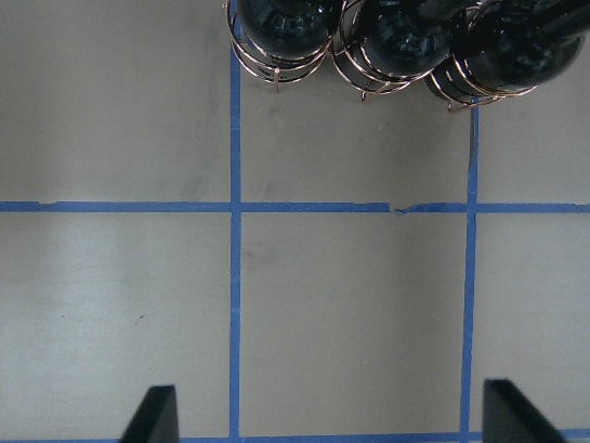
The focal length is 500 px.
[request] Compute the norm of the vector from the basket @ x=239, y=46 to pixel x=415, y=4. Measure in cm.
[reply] ~17.0 cm
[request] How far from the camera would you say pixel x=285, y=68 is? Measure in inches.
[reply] ~15.0 in
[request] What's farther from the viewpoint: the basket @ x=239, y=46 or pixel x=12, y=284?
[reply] Pixel x=12, y=284
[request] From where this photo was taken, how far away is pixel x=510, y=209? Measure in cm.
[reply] ~50.9 cm
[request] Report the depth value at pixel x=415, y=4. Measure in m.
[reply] ~0.292 m
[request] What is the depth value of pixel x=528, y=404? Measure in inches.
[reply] ~5.1 in
